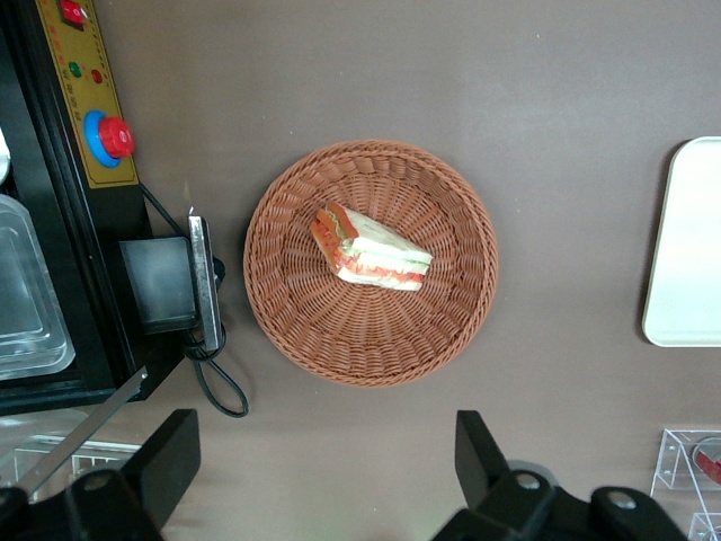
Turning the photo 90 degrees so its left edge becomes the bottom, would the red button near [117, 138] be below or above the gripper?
Below
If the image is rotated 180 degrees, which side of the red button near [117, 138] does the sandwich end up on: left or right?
Left
